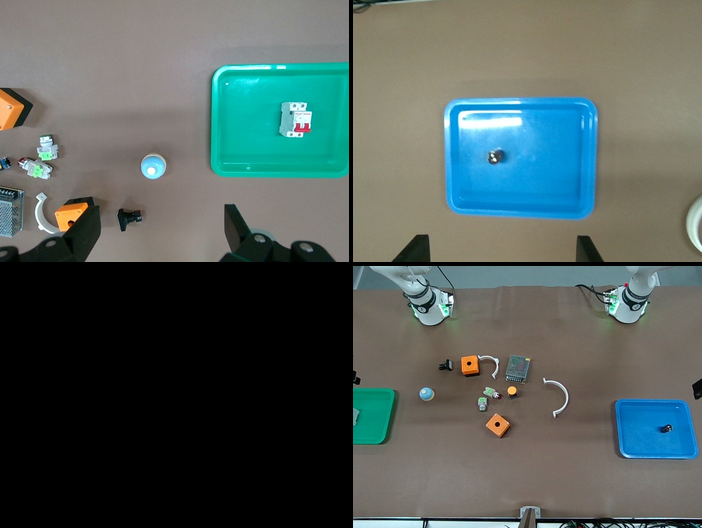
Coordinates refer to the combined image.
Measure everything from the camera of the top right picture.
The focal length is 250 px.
What's the remaining forward stroke to the blue tray at <520, 208>?
[a] 40.3 cm
[b] 22.3 cm
[a] 40.3 cm
How far left or right of the fingertips is the blue tray at <520, 208>?
right 1.3 cm
